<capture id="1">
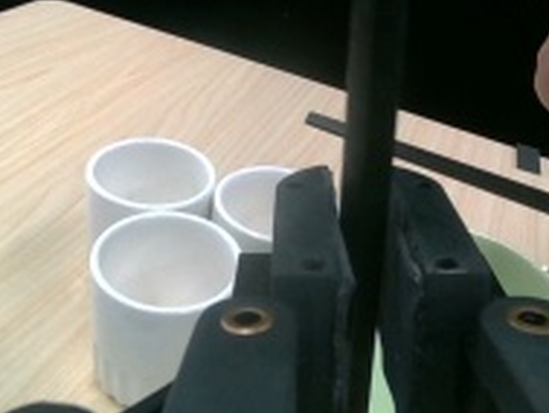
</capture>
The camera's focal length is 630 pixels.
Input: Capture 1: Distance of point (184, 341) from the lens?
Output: About 25.2 cm
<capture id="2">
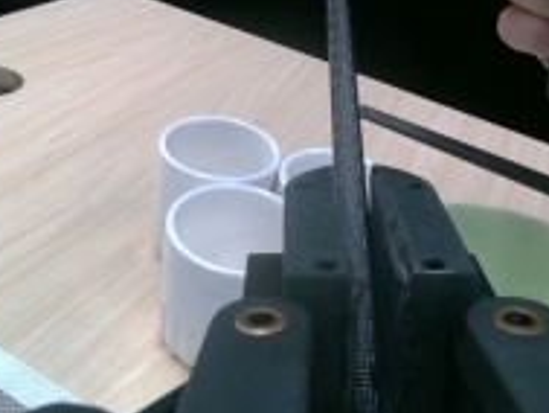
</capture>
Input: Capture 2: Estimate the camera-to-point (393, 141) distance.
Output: About 51.3 cm
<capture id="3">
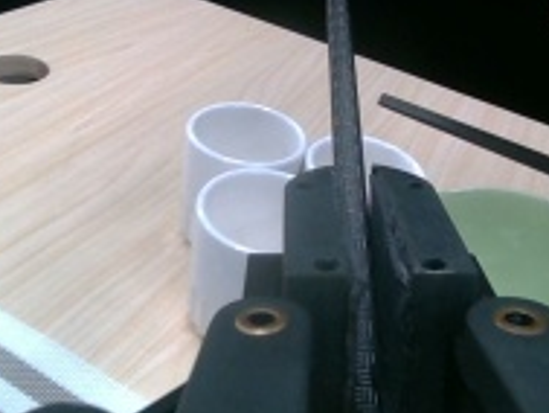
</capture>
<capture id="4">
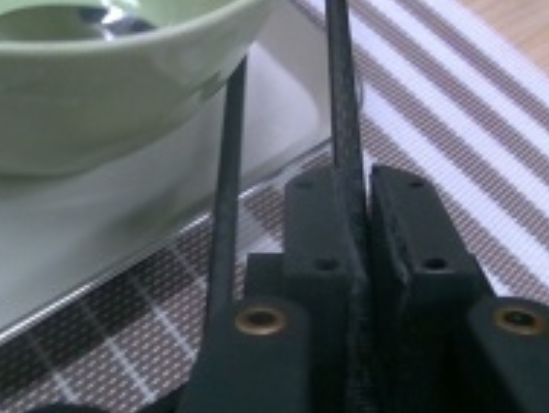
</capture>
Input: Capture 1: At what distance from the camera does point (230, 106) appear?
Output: About 53.3 cm
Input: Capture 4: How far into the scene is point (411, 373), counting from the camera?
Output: About 7.7 cm
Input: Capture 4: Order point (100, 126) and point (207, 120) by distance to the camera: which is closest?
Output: Point (100, 126)
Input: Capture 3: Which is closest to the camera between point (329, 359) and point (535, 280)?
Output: Point (329, 359)
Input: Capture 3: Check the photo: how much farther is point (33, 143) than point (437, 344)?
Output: About 33.3 cm
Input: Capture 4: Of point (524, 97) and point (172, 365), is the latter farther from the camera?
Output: No
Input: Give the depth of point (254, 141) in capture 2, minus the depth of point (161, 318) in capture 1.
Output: 10.4 cm
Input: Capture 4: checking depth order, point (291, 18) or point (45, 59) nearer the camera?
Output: Point (45, 59)
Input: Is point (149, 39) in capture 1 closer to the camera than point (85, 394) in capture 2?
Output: No
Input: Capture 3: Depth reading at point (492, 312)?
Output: About 7.0 cm
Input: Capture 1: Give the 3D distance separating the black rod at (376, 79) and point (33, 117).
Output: About 43.4 cm
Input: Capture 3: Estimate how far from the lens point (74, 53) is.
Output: About 51.6 cm
